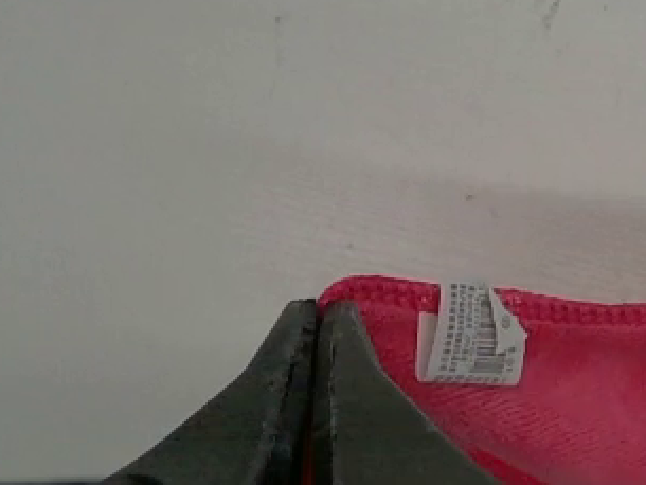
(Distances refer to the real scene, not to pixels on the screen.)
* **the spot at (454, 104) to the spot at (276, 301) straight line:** 11.7 cm
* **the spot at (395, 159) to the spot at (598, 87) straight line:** 9.4 cm
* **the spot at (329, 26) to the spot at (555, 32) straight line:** 10.4 cm
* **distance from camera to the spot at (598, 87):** 35.0 cm
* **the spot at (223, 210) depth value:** 37.4 cm
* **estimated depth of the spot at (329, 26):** 37.9 cm
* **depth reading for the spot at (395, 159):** 36.3 cm
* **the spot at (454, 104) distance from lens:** 36.1 cm
